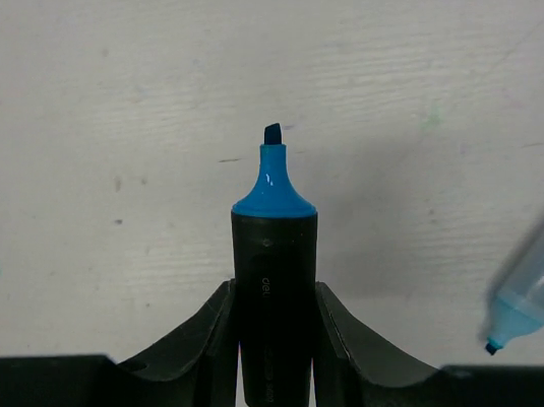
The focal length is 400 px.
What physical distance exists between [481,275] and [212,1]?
17.2 cm

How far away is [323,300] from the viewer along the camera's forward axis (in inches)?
4.69

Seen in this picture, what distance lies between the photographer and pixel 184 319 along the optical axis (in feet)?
0.704

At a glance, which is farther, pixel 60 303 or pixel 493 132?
pixel 60 303

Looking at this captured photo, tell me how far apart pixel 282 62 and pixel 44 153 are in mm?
137

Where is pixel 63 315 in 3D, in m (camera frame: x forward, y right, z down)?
(0.234, -0.123, 0.066)

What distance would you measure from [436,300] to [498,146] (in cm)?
7.3

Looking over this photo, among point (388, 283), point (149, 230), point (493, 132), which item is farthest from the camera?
point (149, 230)

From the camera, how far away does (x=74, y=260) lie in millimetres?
225

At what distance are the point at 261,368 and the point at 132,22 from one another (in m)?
0.167

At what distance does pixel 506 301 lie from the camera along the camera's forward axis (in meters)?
0.163

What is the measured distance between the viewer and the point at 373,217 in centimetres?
18.2

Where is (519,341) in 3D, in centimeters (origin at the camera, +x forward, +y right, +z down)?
(17.5, 11.2, 6.3)

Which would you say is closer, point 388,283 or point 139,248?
point 388,283

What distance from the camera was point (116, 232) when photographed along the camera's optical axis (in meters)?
0.215

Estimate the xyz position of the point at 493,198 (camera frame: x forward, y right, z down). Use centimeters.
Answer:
(16.9, 9.5, -0.2)

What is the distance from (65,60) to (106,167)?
5.7 centimetres

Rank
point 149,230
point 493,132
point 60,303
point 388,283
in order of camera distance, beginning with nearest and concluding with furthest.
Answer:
point 493,132 → point 388,283 → point 149,230 → point 60,303

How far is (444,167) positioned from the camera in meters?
0.171

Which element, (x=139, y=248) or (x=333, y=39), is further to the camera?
(x=139, y=248)

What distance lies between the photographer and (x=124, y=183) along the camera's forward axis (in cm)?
20.9

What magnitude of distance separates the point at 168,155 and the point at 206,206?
32 millimetres

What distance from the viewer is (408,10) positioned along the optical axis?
16.5 cm
